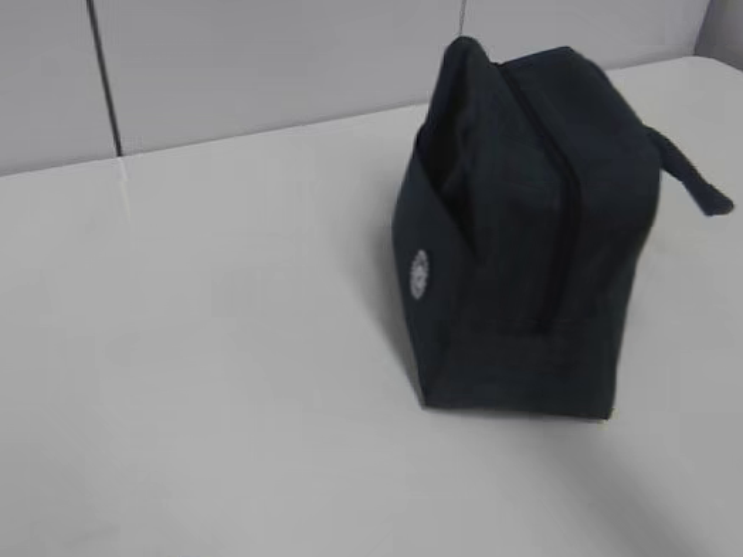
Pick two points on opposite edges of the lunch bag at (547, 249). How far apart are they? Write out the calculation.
Actual size ≈ 19.7 cm
Endpoints: (493, 411), (606, 77)
Size in pixels = sqrt((606 - 493)^2 + (411 - 77)^2) = 353 px
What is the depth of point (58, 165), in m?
0.625
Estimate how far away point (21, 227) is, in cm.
53.1
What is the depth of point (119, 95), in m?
0.603
